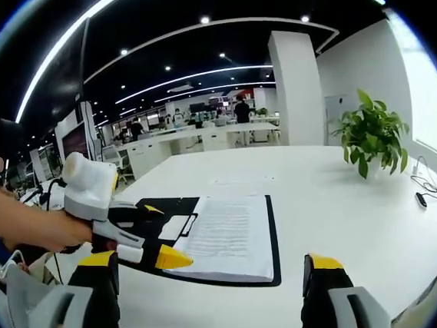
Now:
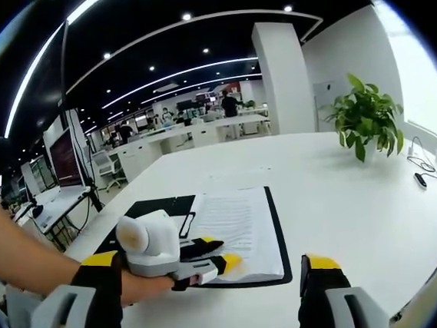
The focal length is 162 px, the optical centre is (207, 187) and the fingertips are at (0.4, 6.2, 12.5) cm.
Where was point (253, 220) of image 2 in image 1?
[251, 225]
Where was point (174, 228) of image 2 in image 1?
[176, 226]
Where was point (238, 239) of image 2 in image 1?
[235, 241]
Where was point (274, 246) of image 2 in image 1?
[268, 251]
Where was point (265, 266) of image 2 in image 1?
[258, 268]
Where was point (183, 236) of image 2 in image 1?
[184, 235]
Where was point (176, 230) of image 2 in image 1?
[178, 229]
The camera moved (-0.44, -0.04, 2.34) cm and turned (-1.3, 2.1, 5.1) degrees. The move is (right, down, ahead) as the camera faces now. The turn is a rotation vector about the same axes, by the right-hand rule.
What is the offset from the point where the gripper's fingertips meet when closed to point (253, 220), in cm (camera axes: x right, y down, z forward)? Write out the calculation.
In image 1: (251, 225)
Lens distortion: small
With the camera's turn undone = (251, 225) rotated by (1.3, -2.1, -5.1) degrees = (247, 217)
Disparity in x = 247 − 253 = -6 px, too small to triangulate
Depth by eye ≈ 34.6 cm
Right of the camera ≈ 10.1 cm
Down from the camera ≈ 7.5 cm
Offset = (right, down, depth) − fingertips = (10.1, 7.5, 34.6) − (0.4, 6.2, 12.5) = (9.7, 1.3, 22.1) cm
If I closed now, would that point be between the fingertips? no
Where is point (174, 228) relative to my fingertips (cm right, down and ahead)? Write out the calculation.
In image 1: (176, 226)
Lens distortion: small
With the camera's turn undone = (176, 226) rotated by (1.3, -2.1, -5.1) degrees = (173, 225)
Disparity in y = 225 − 228 = -3 px, too small to triangulate
Depth by eye ≈ 18.2 cm
Right of the camera ≈ -3.9 cm
Down from the camera ≈ 4.8 cm
Offset = (right, down, depth) − fingertips = (-3.9, 4.8, 18.2) − (0.4, 6.2, 12.5) = (-4.3, -1.4, 5.7) cm
If I closed now, would that point be between the fingertips? no
